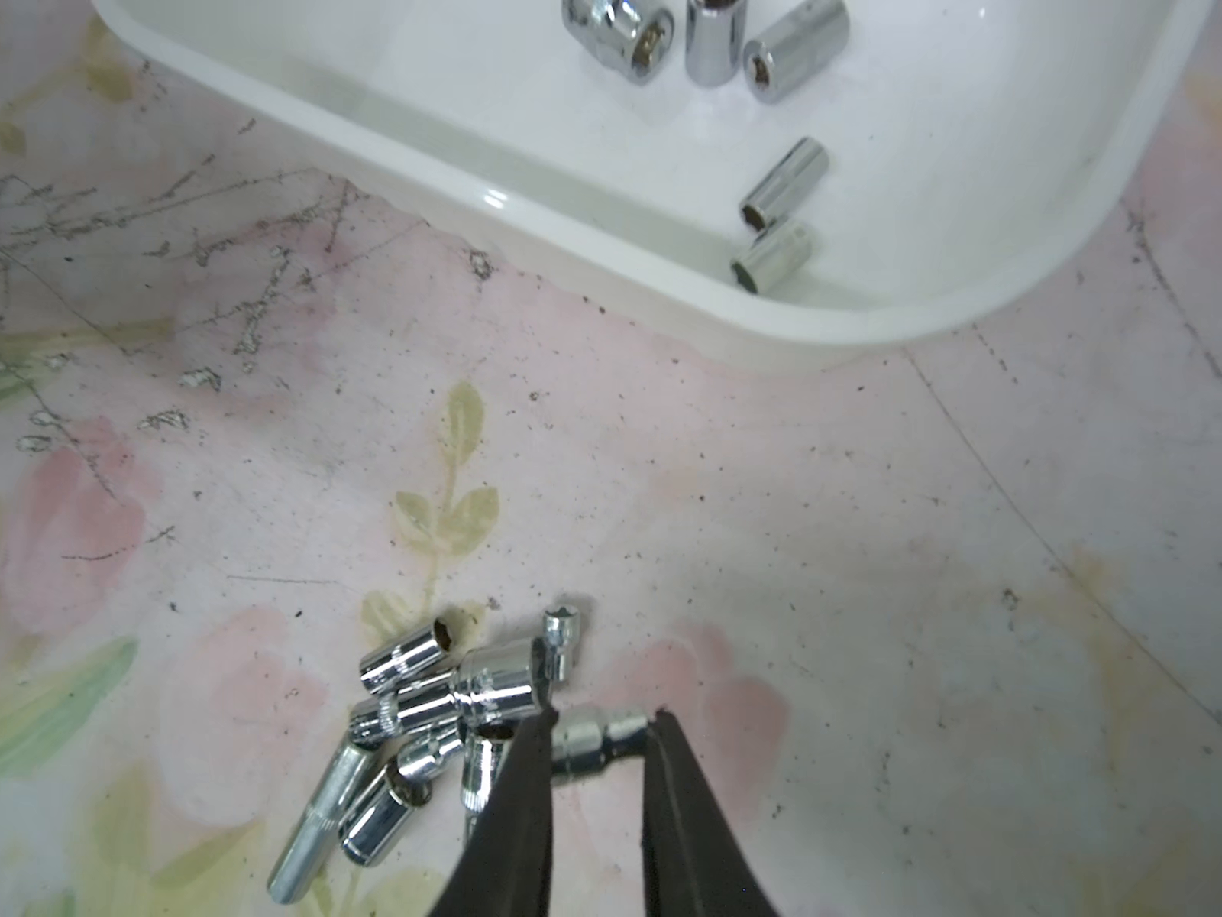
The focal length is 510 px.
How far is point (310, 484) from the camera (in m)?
0.17
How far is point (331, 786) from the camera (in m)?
0.15
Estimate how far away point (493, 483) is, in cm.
16.5
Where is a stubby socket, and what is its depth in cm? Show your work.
Location: (637, 46)
Edge pixels: (579, 42), (670, 42)
Apparent size = 670 − 579 = 91 px
True size ≈ 3.0 cm
Depth = focal length × true size / apparent size = 510 × 3.0 / 91 = 16.8 cm
